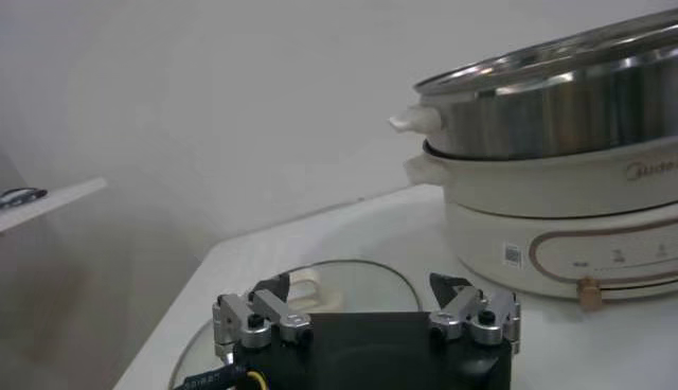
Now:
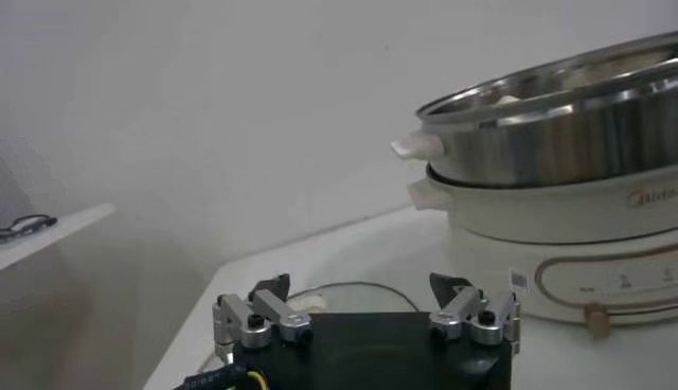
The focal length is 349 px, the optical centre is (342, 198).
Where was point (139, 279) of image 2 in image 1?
[132, 256]
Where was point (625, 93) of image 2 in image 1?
[627, 61]
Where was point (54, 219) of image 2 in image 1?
[44, 191]
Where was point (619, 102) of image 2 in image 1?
[620, 69]
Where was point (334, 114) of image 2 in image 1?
[331, 93]
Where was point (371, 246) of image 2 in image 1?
[366, 226]
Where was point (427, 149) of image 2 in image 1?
[424, 123]
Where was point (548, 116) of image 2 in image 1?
[547, 84]
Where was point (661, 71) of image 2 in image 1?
[666, 37]
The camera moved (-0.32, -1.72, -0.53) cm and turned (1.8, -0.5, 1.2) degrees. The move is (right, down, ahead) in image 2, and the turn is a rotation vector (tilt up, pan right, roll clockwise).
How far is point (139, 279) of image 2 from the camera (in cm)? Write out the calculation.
In image 1: (132, 256)
Lens distortion: small
With the camera's turn undone = (132, 256) rotated by (-1.8, 0.5, -1.2) degrees = (136, 271)
Parallax in y = 271 − 279 = -8 px, too small to triangulate
Depth by eye ≈ 76.6 cm
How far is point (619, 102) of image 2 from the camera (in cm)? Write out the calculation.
In image 1: (620, 69)
Lens distortion: small
With the camera's turn undone = (620, 69) rotated by (-1.8, 0.5, -1.2) degrees = (619, 75)
Parallax in y = 75 − 102 = -27 px
Pixels from centre = 75 − 198 = -123 px
Depth = (focal length × move down − pixels from centre × move ahead) / parallax = (349 × (-1.72) − (-123) × (-0.53)) / (-27) = (-600.28 − 65.19) / (-27) = -665.47 / (-27) = 24.6 cm
